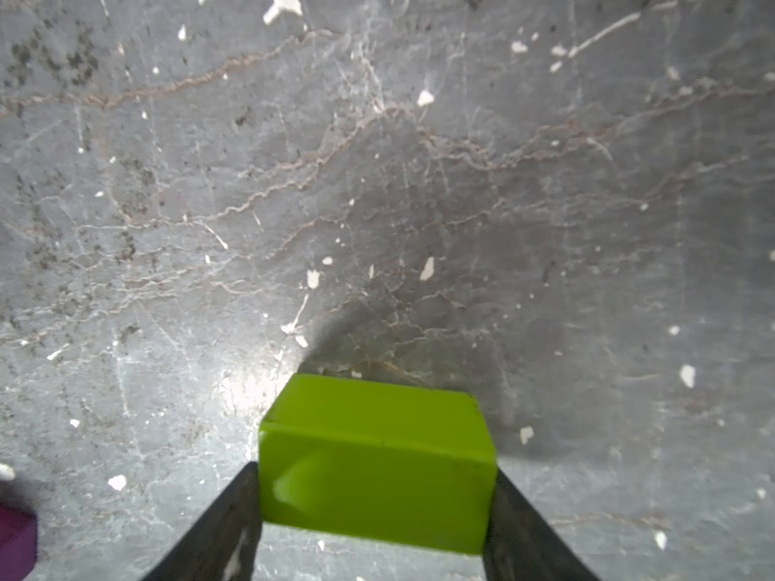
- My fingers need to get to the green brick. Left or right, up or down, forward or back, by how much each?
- 0.0 centimeters to the right, 1.5 centimeters up, 0.7 centimeters back.
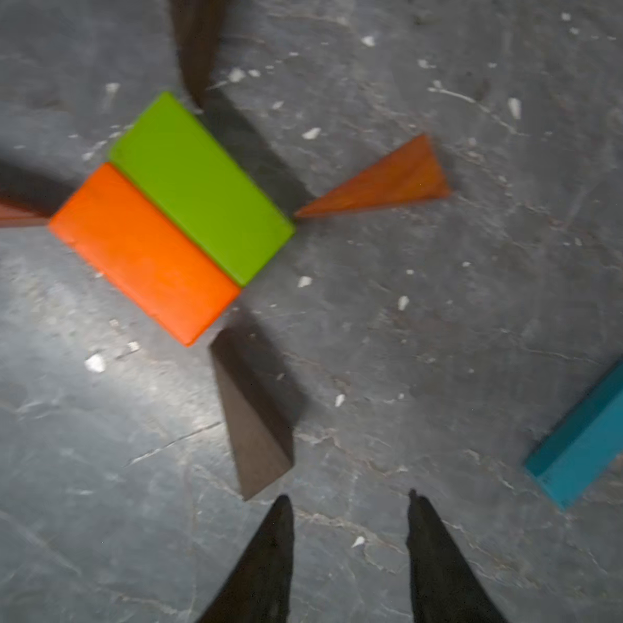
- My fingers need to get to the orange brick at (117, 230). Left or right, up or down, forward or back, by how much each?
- 8.3 centimeters to the left, 5.8 centimeters up, 5.6 centimeters forward.
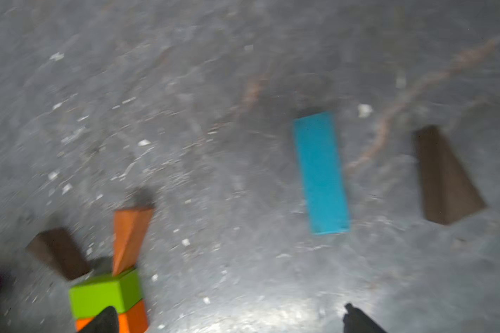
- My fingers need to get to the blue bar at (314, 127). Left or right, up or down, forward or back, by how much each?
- 6.3 centimeters to the right, 3.9 centimeters up, 13.1 centimeters forward.
